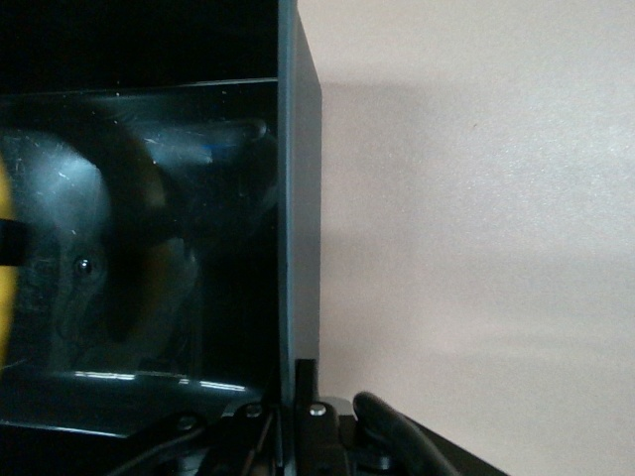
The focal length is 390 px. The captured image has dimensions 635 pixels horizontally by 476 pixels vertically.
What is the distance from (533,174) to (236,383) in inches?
7.96

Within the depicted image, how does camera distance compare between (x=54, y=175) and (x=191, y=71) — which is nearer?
(x=191, y=71)

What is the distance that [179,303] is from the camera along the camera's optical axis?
228 millimetres

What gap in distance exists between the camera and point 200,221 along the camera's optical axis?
22.0cm

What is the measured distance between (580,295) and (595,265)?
0.058 ft

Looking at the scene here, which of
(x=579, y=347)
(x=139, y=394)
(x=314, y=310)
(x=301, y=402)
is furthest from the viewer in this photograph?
(x=139, y=394)

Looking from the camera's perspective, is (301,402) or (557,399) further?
(557,399)

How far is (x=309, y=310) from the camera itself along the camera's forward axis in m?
0.166

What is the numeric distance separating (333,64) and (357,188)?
7.1cm

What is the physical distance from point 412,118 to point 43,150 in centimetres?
22.1

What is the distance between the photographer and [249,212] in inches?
8.43

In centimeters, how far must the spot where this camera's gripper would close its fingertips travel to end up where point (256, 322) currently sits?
6.1

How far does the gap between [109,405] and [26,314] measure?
8.4 cm

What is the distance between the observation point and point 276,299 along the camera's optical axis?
0.704 ft

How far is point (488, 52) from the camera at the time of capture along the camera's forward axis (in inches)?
8.00

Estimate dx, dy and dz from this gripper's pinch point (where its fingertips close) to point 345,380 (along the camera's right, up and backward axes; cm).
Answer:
(2.6, -2.4, -6.5)

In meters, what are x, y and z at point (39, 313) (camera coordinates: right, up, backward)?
(-0.178, -0.047, -0.241)

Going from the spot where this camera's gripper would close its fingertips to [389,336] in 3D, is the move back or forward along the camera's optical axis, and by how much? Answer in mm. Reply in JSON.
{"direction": "forward", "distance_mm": 59}

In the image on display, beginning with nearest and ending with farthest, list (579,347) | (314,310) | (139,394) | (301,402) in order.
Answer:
(301,402) → (314,310) → (579,347) → (139,394)

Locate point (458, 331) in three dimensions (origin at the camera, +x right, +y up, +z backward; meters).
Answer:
(0.079, -0.052, -0.217)

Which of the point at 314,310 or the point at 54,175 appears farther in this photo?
the point at 54,175

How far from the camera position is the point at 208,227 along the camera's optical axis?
22.0cm

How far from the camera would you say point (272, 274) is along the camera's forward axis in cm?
21.4

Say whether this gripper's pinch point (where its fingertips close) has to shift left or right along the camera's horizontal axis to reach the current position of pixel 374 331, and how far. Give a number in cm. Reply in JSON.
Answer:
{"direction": "right", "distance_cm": 4.3}

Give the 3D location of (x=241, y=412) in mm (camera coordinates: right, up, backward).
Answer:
(-24, -53, -117)

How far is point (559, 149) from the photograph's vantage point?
20.1 cm

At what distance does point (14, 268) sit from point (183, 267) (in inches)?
4.50
